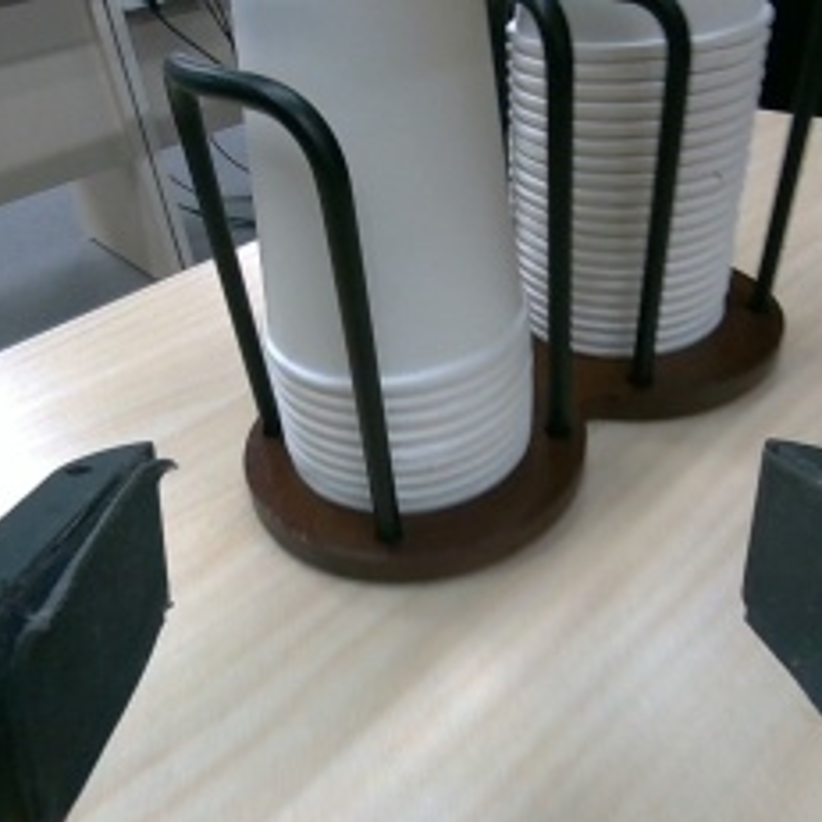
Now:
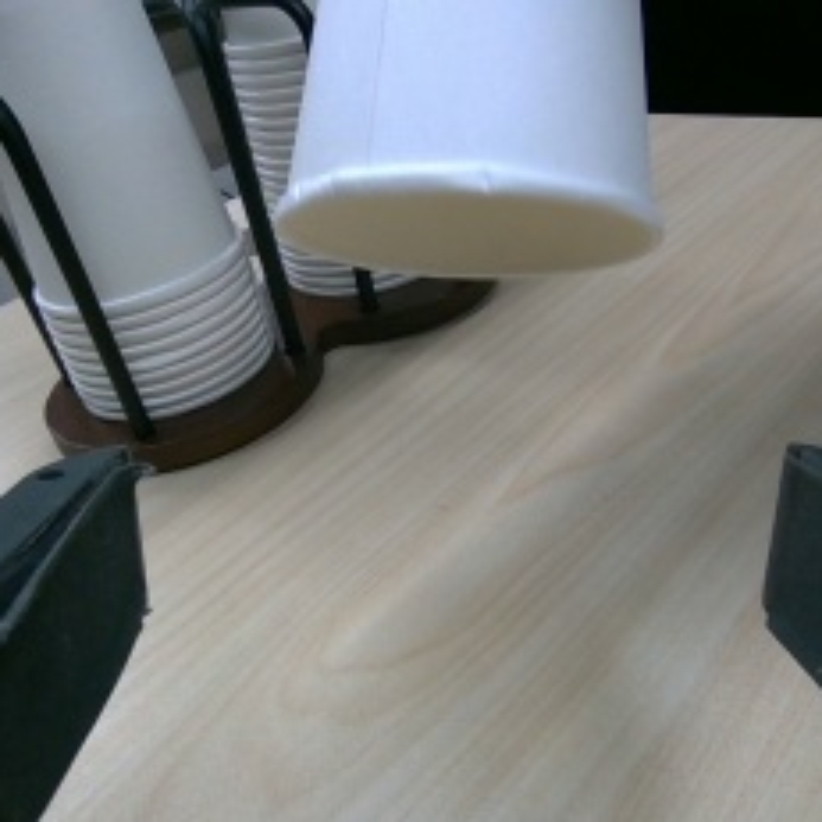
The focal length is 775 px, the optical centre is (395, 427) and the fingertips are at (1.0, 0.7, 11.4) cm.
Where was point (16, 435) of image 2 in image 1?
[198, 487]
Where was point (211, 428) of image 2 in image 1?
[474, 540]
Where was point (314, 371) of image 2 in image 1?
[576, 459]
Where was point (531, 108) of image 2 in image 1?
out of view
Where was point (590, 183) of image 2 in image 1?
out of view
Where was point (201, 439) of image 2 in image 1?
[455, 549]
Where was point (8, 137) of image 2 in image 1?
[326, 172]
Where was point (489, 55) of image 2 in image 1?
out of view
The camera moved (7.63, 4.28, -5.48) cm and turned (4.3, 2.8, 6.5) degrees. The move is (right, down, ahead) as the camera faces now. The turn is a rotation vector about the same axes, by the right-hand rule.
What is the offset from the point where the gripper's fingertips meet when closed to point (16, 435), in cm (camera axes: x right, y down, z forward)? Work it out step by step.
In image 1: (198, 487)
Lens distortion: small
Without the rotation = (198, 487) rotated by (-4.3, -2.8, -6.5) degrees = (167, 572)
Shift in x = 167 - 16 = 151 px
Pixels from centre = 167 - 395 = -228 px
Depth = (focal length × move right - pixels from centre × move ahead) / shift = (775 × 7.63 - (-228) × (-5.48)) / 151 = (5913.25 - 1249.44) / 151 = 4663.81 / 151 = 30.9 cm
Right of the camera = (x - centre x) × depth / focal length = (16 - 395) × 30.9 / 775 = -15.1 cm
Down from the camera = (y - centre y) × depth / focal length = (435 - 427) × 30.9 / 775 = 0.3 cm
Offset = (right, down, depth) - fingertips = (-15.1, 0.3, 30.9) - (1.0, 0.7, 11.4) = (-16.1, -0.4, 19.5) cm
Would closing now pinch that exact spot? no
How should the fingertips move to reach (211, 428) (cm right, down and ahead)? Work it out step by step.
In image 1: (474, 540)
Lens distortion: small
Without the rotation = (474, 540) rotated by (-4.3, -2.8, -6.5) degrees = (452, 592)
Shift in x = 452 - 211 = 241 px
Pixels from centre = 452 - 395 = 57 px
Depth = (focal length × move right - pixels from centre × move ahead) / shift = (775 × 7.63 - 57 × (-5.48)) / 241 = (5913.25 - (-312.36)) / 241 = 6225.61 / 241 = 25.8 cm
Right of the camera = (x - centre x) × depth / focal length = (211 - 395) × 25.8 / 775 = -6.1 cm
Down from the camera = (y - centre y) × depth / focal length = (428 - 427) × 25.8 / 775 = 0.0 cm
Offset = (right, down, depth) - fingertips = (-6.1, 0.0, 25.8) - (1.0, 0.7, 11.4) = (-7.1, -0.7, 14.4) cm
Would closing now pinch that exact spot? no
